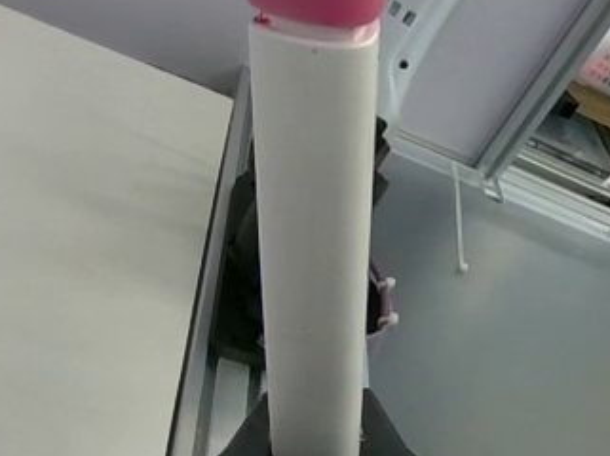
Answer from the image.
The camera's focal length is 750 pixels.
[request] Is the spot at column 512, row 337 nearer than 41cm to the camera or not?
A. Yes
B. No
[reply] B. No
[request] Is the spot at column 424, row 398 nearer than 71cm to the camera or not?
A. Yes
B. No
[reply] A. Yes
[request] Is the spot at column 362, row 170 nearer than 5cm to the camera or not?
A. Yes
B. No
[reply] B. No
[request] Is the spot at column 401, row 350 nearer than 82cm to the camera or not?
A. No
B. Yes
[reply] B. Yes
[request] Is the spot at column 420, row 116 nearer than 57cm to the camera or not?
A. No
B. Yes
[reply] A. No
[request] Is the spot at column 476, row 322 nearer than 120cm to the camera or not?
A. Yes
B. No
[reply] A. Yes
